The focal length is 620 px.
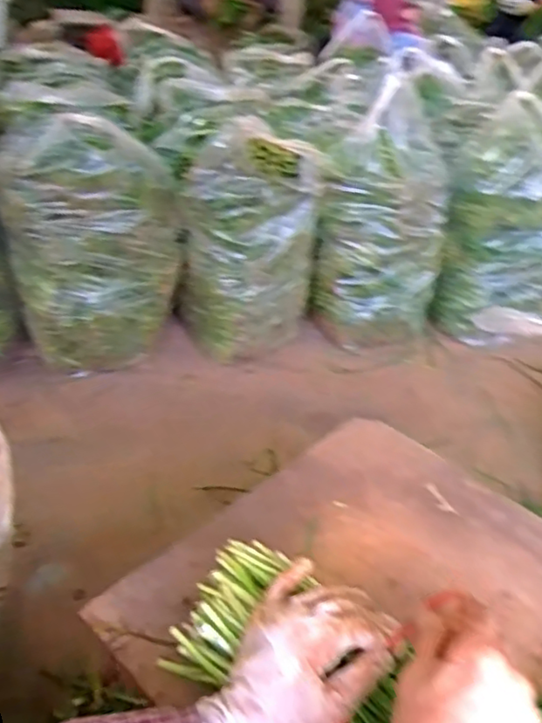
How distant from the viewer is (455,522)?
66.2cm

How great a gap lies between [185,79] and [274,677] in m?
1.403

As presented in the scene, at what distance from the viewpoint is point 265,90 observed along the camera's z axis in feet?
5.075

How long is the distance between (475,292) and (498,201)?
0.238 meters

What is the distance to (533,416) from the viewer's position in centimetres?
134.1

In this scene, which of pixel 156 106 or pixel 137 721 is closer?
pixel 137 721

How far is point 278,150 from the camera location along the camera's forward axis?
3.931 ft

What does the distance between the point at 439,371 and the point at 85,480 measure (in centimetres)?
83.4

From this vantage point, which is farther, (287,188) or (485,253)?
(485,253)

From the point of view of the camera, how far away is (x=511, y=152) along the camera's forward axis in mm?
1359

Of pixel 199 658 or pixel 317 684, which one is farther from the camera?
pixel 199 658

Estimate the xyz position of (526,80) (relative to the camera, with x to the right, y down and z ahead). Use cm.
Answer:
(71.8, -78.8, 172.7)

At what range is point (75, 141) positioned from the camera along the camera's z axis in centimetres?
111.1

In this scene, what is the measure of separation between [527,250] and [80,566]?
1.172 m

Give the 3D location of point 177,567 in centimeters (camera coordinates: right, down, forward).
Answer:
(-8.8, 19.4, 58.4)

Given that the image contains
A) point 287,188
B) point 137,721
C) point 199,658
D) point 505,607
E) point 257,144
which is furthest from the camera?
point 287,188

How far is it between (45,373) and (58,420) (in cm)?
13.6

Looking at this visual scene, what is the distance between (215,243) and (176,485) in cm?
49.1

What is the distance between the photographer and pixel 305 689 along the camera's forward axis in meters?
0.398

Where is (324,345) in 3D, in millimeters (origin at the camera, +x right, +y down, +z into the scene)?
(128, -39, 1487)

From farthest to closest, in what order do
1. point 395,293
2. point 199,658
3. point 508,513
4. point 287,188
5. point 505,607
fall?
point 395,293
point 287,188
point 508,513
point 505,607
point 199,658

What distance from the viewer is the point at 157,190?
119.1cm

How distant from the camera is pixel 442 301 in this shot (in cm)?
155.9
